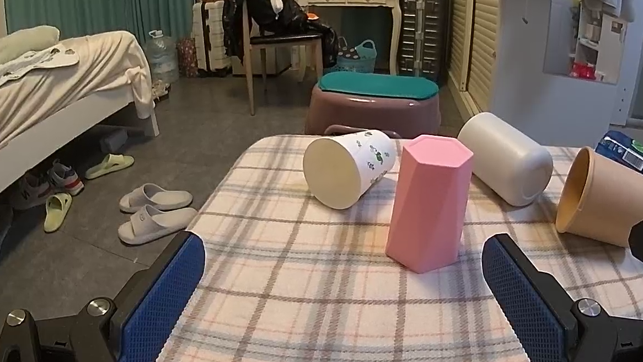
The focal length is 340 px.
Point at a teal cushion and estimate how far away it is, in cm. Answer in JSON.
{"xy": [379, 85], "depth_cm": 86.7}
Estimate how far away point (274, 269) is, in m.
0.255
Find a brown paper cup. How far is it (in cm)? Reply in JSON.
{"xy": [603, 196], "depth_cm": 22.7}
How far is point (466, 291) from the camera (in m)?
0.231
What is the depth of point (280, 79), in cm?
259.8
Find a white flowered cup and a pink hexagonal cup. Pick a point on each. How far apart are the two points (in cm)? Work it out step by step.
White flowered cup: pixel (347, 166), depth ~ 30.8 cm
Pink hexagonal cup: pixel (429, 202), depth ~ 23.2 cm
Gap across the image ~ 6.0 cm
Depth gap = 30.8 - 23.2 = 7.6 cm
Total distance = sqrt(gap across the image**2 + depth gap**2) = sqrt(6.0**2 + 7.6**2) = 9.7 cm
